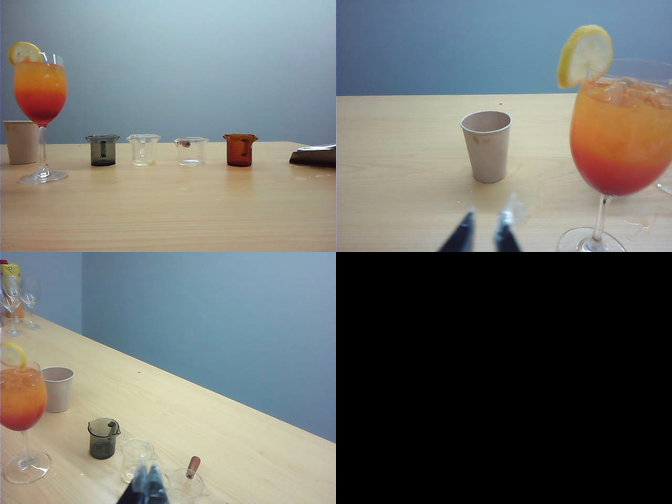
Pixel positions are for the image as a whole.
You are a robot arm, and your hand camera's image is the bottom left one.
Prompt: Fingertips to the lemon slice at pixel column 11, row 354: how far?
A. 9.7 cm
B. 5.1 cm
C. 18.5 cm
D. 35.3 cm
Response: D.

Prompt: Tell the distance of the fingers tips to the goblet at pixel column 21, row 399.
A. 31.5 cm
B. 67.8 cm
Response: A.

